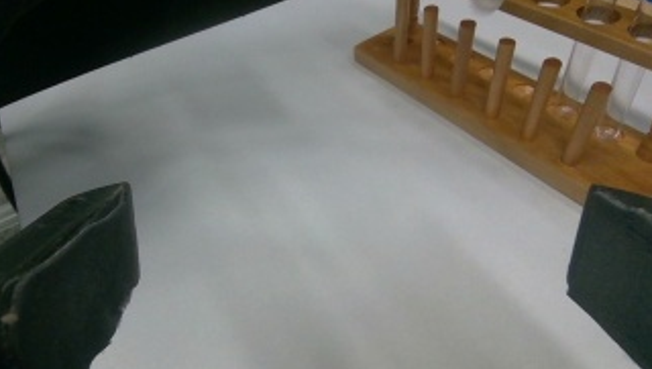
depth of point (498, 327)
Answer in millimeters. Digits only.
228
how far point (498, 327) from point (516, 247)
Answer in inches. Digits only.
2.0
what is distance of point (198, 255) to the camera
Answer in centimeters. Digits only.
26.9
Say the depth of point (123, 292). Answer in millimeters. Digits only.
81
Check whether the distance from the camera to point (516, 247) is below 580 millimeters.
Yes
